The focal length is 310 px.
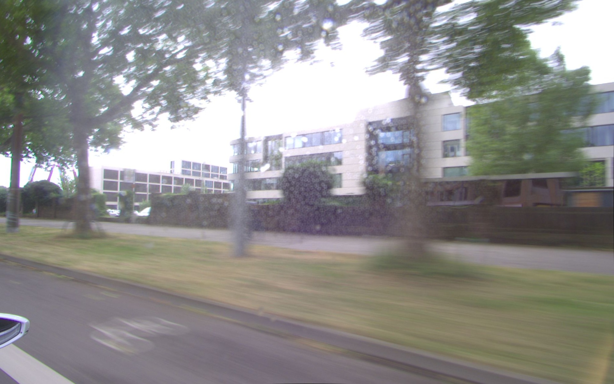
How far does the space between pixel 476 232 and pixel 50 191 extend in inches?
1773

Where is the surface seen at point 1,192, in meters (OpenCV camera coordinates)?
(-43.78, -0.70, 44.96)

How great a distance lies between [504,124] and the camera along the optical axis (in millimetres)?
22220

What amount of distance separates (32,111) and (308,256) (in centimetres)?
2157

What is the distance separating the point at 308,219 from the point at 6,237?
13669 mm

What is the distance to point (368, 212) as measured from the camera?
15.7 metres

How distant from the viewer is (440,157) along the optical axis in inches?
1816

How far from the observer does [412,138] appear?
20.8 feet

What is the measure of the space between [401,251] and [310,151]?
52.7 meters

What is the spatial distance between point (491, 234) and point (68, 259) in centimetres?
1443

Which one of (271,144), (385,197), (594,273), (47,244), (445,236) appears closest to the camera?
(594,273)

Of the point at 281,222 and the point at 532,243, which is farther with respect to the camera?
the point at 281,222

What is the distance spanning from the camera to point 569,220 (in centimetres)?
1162

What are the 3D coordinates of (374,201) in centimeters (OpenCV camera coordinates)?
(335, 16, 1559)

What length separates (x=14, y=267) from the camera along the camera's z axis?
25.1 ft

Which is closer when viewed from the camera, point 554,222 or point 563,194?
point 554,222

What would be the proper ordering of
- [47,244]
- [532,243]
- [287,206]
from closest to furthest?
[47,244]
[532,243]
[287,206]

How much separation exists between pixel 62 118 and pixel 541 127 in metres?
33.2

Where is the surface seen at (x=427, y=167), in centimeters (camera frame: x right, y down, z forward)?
(239, -57, 625)

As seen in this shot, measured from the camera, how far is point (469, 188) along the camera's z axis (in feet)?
47.7

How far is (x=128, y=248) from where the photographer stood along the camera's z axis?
10366mm

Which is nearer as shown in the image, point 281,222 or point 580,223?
point 580,223

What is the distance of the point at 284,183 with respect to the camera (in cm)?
1852
